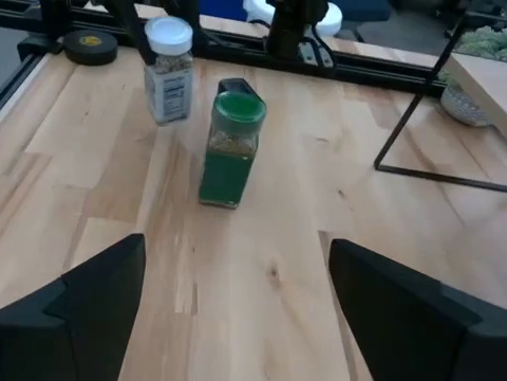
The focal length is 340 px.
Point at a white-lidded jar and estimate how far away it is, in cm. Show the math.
Position in the image: (167, 30)
Edges: (145, 69), (192, 69)
Span in pixels = 192 − 145 = 47 px
Actual span ≈ 4.6 cm
Depth = focal length × actual span ÷ span in pixels = 340 × 4.6 ÷ 47 = 33.3 cm
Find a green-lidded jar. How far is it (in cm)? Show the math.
Position in the image: (240, 109)
Edges: (209, 139), (256, 150)
Span in pixels = √((256 − 209)² + (150 − 139)²) = 48 px
Actual span ≈ 4.1 cm
Depth = focal length × actual span ÷ span in pixels = 340 × 4.1 ÷ 48 = 29.0 cm
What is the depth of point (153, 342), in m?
0.249
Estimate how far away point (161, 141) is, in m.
0.404
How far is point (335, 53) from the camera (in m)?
0.610
